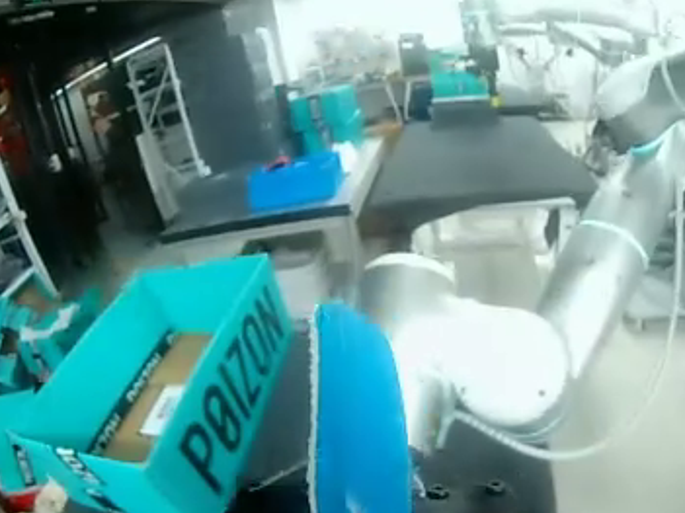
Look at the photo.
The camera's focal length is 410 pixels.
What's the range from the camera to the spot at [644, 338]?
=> 140.0 cm.
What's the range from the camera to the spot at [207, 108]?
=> 165.8 cm.
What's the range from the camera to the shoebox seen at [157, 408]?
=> 60.6 cm.
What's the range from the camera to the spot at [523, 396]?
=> 31.9 cm.
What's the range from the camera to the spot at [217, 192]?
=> 166.3 cm.
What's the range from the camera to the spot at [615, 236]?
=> 38.5 cm.
